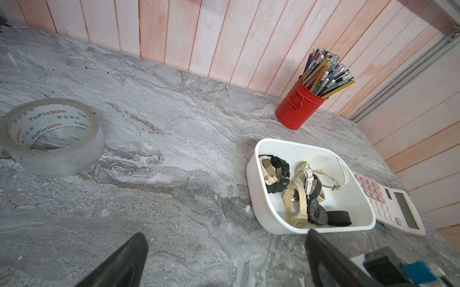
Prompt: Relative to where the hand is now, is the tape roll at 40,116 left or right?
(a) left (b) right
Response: a

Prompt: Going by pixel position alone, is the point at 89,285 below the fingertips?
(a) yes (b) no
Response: a

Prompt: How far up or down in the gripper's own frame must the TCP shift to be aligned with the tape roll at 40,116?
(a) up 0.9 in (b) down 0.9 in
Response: a

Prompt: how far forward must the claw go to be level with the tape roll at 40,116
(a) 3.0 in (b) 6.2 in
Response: b

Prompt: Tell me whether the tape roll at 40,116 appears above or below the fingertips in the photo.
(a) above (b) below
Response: a

